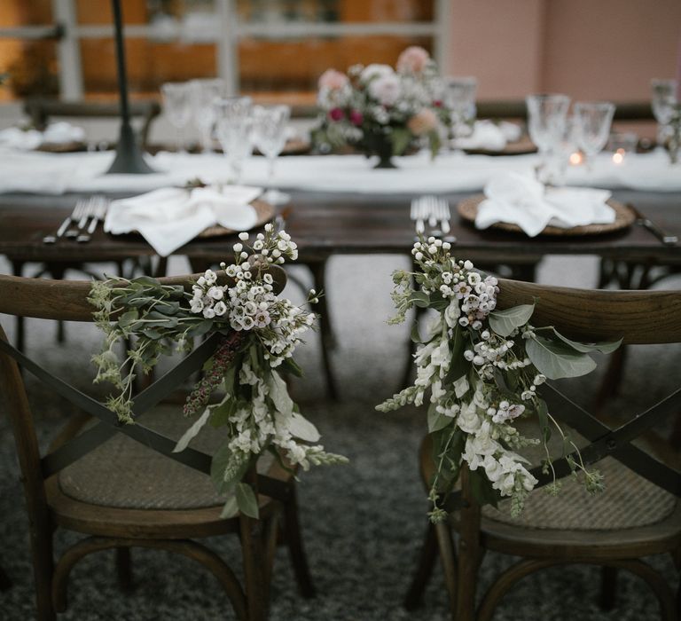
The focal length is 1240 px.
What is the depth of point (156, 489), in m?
2.02
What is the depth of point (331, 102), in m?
2.85
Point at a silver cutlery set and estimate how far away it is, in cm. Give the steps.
Location: (81, 220)
Edges: (43, 243), (108, 200)
Span in pixels = √((108 - 43)² + (243 - 200)²) = 78 px
Physical span ≈ 15.1 cm
Distance from the camera = focal length × physical span / span in pixels = 1240 × 15.1 / 78 = 240.1 cm
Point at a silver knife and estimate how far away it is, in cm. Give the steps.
Location: (654, 228)
Edges: (629, 207), (676, 244)
Span in pixels = √((676 - 629)² + (244 - 207)²) = 60 px
Physical span ≈ 11.0 cm
Distance from the camera = focal length × physical span / span in pixels = 1240 × 11.0 / 60 = 227.3 cm
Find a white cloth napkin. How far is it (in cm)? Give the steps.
Location: (182, 214)
Edges: (104, 224), (262, 191)
Span in pixels = √((262 - 104)² + (224 - 191)²) = 161 px
Physical span ≈ 29.8 cm
Distance from the camera = focal length × physical span / span in pixels = 1240 × 29.8 / 161 = 229.5 cm
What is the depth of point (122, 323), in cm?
172.6
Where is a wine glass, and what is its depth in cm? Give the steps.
Location: (271, 143)
Edges: (270, 106), (274, 204)
Span in pixels = √((274 - 270)² + (204 - 106)²) = 98 px
Physical span ≈ 20.4 cm
Distance from the camera = focal length × physical span / span in pixels = 1240 × 20.4 / 98 = 258.1 cm
